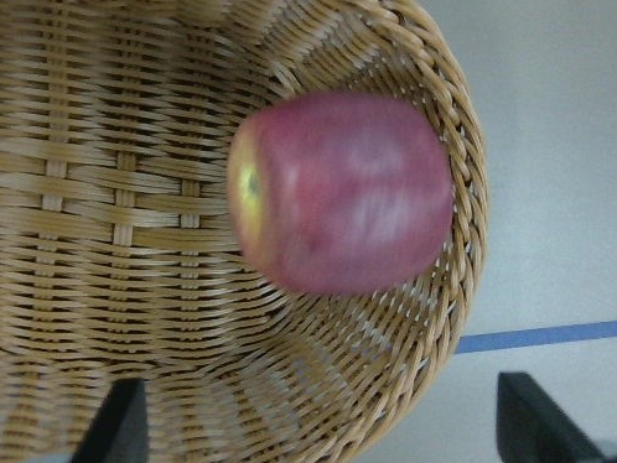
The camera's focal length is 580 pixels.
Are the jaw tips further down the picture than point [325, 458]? No.
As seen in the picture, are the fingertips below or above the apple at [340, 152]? Below.
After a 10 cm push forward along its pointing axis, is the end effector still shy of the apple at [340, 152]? No.
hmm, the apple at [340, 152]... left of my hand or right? right
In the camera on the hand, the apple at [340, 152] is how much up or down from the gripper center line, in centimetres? 6.1 up
